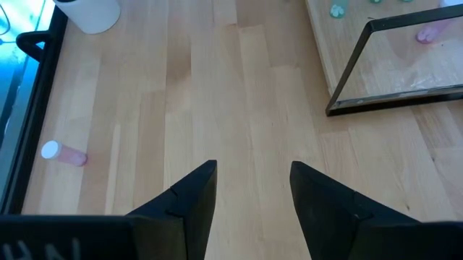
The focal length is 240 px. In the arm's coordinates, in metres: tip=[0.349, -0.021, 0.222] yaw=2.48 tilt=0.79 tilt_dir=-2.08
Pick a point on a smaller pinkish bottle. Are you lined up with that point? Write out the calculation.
Smaller pinkish bottle: at (56, 152)
Spot straight below the gripper: (267, 217)
Offset right in the picture ≈ -0.294 m
Offset up in the picture ≈ 0.086 m
Picture right, in the arm's axes = (cos(yaw), sin(yaw)) = (cos(2.48), sin(2.48)) = (-0.789, 0.614)
Picture up, in the arm's axes = (-sin(yaw), cos(yaw)) = (-0.614, -0.789)
Move = offset right · picture right + offset up · picture up = -0.294 · (-0.789, 0.614) + 0.086 · (-0.614, -0.789) = (0.179, -0.248) m
Goal = tip + move = (0.349, -0.021) + (0.179, -0.248) = (0.528, -0.269) m
Length of the move = √(0.179² + (-0.248)²) = 0.306 m
Lined up (within 0.02 m)? 0.306 ≥ 0.02, so no
